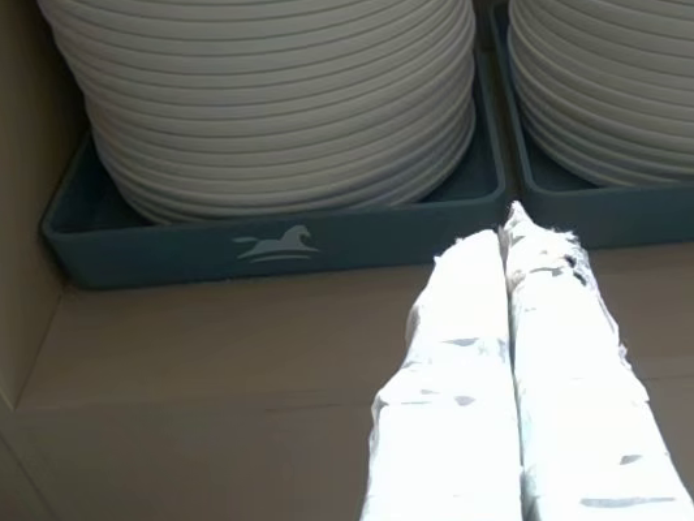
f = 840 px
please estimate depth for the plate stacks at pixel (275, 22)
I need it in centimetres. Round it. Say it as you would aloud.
thirty-nine centimetres

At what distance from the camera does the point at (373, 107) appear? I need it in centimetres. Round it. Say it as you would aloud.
forty-two centimetres

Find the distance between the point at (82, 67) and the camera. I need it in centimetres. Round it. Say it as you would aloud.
forty-three centimetres

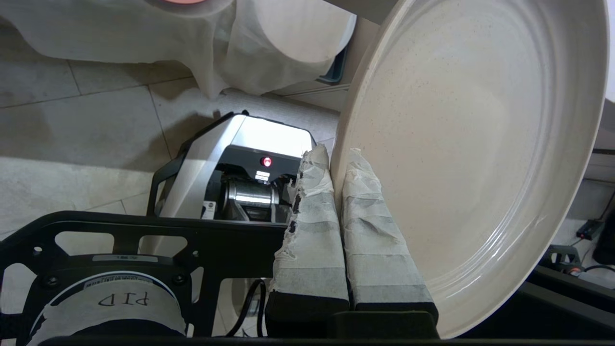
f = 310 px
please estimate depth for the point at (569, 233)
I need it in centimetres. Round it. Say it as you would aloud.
two hundred twenty-one centimetres

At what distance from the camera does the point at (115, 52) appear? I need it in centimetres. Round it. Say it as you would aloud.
fifty-six centimetres

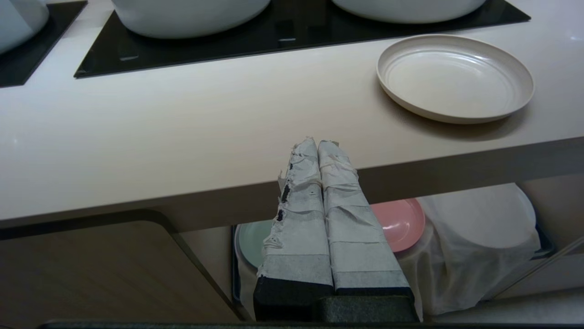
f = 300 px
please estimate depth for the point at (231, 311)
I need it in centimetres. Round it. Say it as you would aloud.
sixty-three centimetres

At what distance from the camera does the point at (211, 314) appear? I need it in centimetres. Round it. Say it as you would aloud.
sixty-two centimetres

